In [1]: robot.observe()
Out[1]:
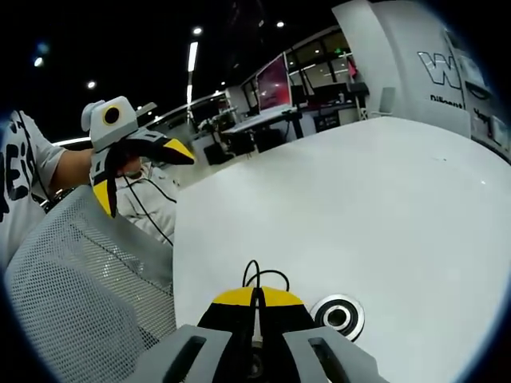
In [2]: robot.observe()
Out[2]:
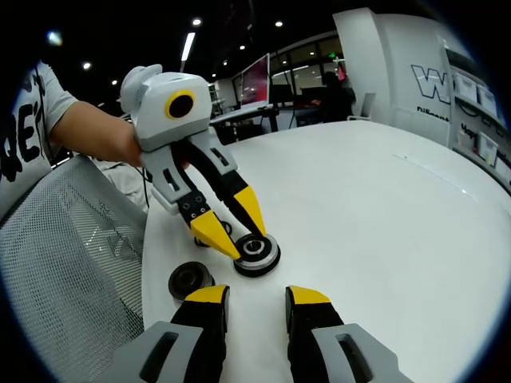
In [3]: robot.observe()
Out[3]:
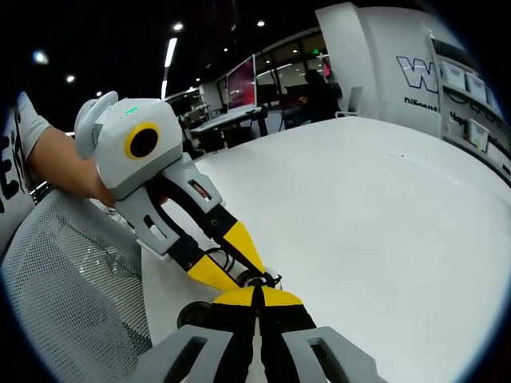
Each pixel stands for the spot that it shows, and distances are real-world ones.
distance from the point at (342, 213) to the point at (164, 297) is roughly 0.24m
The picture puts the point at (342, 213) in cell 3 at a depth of 0.20m.
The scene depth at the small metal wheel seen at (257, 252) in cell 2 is 0.14m.
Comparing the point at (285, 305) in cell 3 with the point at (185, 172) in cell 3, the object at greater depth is the point at (185, 172) in cell 3.
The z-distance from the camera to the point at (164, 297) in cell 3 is 0.15m.
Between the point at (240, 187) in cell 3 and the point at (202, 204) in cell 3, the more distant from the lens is the point at (240, 187) in cell 3.
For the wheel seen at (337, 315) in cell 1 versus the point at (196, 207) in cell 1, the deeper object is the point at (196, 207) in cell 1.
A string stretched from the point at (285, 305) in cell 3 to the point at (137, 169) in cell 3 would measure 0.12m.
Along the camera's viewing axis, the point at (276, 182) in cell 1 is 0.32m out.
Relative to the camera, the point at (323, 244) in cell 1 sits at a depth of 0.17m.
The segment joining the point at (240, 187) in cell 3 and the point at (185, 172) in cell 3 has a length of 0.17m.
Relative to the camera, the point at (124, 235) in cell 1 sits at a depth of 0.19m.
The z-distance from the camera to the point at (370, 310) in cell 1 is 0.09m.
